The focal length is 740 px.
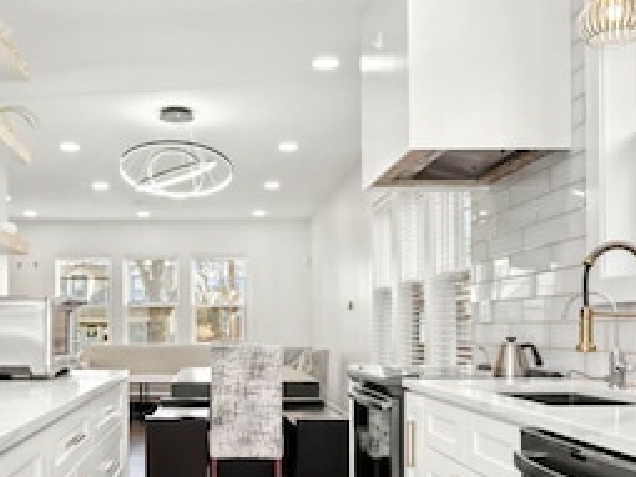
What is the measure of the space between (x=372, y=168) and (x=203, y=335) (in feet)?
23.9

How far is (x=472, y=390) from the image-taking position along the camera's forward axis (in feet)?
7.78

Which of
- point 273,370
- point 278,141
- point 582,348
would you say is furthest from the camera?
point 278,141

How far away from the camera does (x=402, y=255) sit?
19.1 feet

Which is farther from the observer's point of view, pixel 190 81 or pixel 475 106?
pixel 190 81

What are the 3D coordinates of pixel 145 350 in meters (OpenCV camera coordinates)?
(-2.37, 1.54, 9.74)

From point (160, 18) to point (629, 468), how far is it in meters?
3.11

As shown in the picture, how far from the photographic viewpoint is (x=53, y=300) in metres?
2.75

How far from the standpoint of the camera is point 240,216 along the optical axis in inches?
403

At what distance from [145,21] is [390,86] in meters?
1.33

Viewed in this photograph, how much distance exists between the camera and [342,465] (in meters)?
4.87

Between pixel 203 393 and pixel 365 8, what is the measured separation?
11.5 ft

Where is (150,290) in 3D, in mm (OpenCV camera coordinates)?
(-2428, 761, 10360)

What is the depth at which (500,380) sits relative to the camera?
277cm

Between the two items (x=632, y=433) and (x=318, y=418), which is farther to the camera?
(x=318, y=418)

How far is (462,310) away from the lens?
461 centimetres

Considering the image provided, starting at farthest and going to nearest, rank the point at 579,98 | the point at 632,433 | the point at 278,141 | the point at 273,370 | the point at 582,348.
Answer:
1. the point at 278,141
2. the point at 273,370
3. the point at 579,98
4. the point at 582,348
5. the point at 632,433

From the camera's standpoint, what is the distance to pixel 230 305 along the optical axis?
1049 centimetres

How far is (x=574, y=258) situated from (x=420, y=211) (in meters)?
2.54

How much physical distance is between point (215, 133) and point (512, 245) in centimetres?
309

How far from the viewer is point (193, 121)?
553 centimetres

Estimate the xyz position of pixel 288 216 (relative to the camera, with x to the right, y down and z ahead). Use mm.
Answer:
(-472, -280, 10437)
